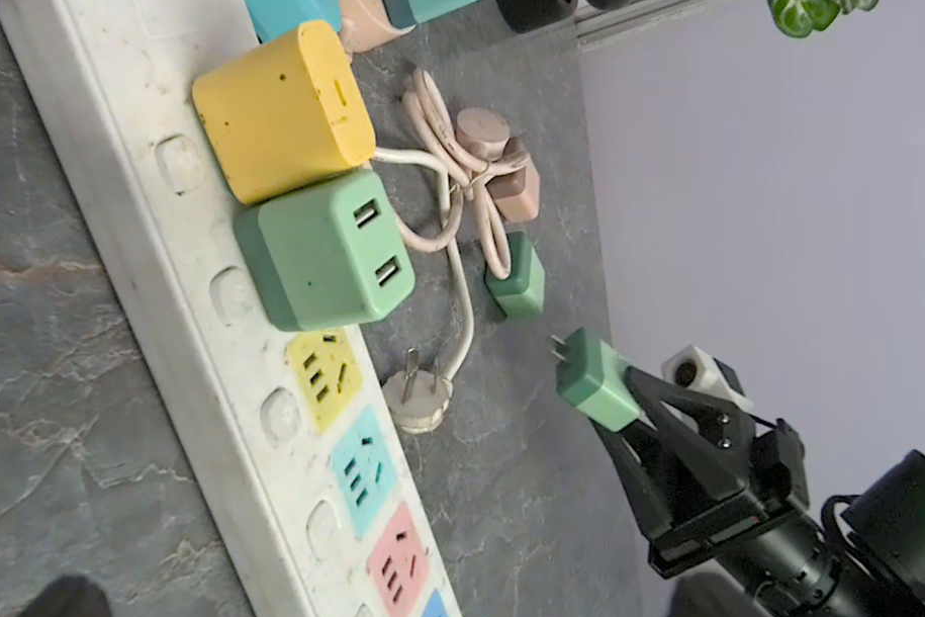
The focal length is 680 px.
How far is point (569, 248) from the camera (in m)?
0.63
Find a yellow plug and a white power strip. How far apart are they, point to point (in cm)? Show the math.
Yellow plug: pixel (283, 113), depth ≈ 19.9 cm
White power strip: pixel (121, 24), depth ≈ 19.5 cm
Gap in the image plane ≈ 5.1 cm
Depth gap = 19.9 − 19.5 = 0.4 cm
Straight-line distance = √(gap in the image plane² + depth gap²) = √(5.1² + 0.4²) = 5.1 cm
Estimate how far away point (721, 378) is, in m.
0.39
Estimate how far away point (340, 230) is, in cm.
19.3
